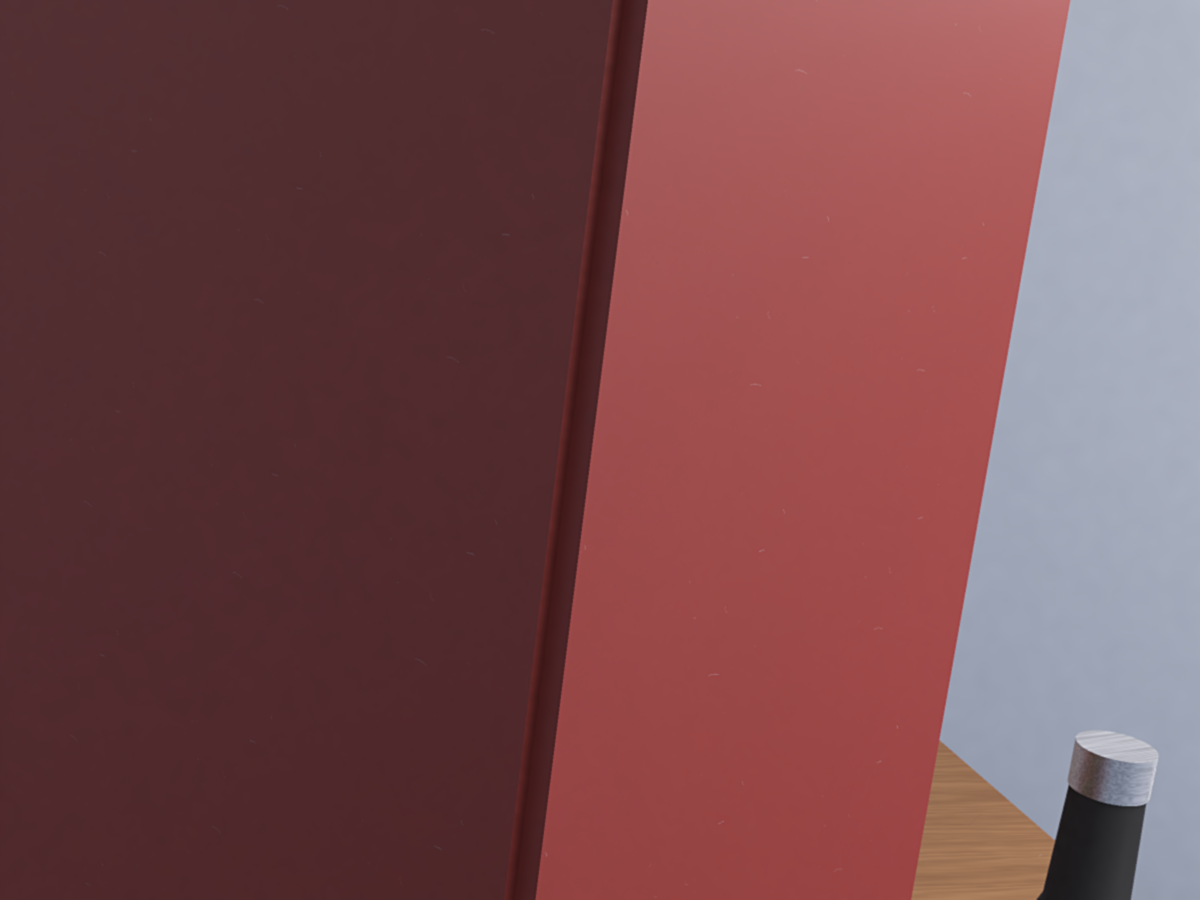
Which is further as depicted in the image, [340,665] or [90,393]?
[90,393]

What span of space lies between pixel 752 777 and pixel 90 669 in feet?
0.66

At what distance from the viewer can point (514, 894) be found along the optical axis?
0.40 meters

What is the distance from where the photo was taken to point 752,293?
0.40m

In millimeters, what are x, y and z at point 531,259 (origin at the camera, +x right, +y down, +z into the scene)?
(-15, -42, 377)

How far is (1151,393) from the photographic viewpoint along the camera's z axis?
10.124 feet

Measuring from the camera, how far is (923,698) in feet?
1.68

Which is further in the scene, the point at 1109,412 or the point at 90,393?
the point at 1109,412

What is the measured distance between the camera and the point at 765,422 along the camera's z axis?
0.42 meters

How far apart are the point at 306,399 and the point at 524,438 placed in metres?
0.08

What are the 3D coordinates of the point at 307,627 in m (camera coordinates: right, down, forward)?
(-0.075, 0.045, 0.441)

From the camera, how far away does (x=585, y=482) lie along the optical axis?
1.234 feet

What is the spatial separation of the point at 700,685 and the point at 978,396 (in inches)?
5.12

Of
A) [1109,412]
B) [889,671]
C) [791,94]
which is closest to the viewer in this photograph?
[791,94]

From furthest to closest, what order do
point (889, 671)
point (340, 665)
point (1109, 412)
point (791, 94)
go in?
1. point (1109, 412)
2. point (889, 671)
3. point (340, 665)
4. point (791, 94)

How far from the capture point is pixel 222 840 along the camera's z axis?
1.555ft

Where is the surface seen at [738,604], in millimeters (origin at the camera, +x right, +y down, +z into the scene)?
(34, 38, 429)

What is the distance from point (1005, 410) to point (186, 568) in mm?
2905

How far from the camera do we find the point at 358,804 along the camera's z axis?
1.419ft

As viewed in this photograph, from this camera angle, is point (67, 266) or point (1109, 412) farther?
point (1109, 412)

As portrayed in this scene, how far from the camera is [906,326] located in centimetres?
45.6

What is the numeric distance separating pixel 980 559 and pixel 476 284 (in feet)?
9.92
